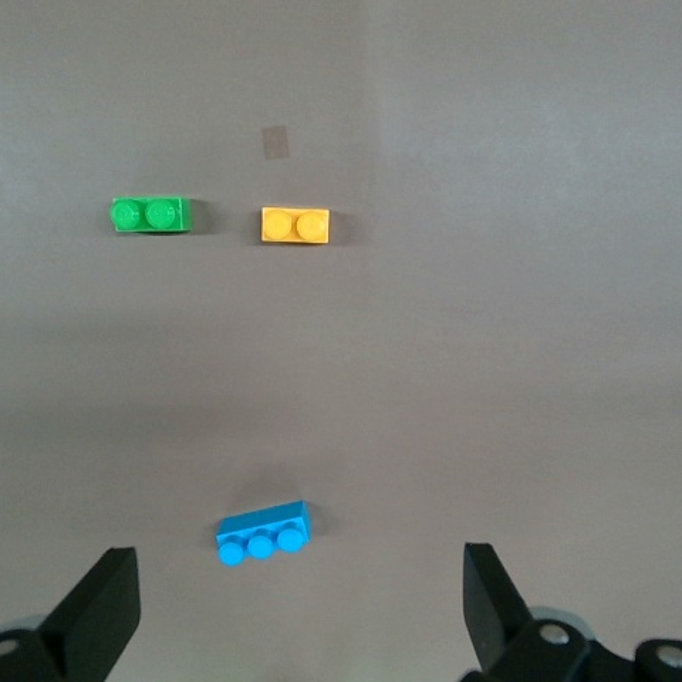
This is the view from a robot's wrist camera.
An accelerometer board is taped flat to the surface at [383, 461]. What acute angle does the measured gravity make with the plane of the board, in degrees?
90°.

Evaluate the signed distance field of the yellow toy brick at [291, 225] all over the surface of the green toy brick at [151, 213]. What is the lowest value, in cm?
7.1 centimeters.

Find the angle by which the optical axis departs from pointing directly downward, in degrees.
12°.

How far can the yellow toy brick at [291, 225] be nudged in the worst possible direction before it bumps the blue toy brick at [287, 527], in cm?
28.1 centimeters.

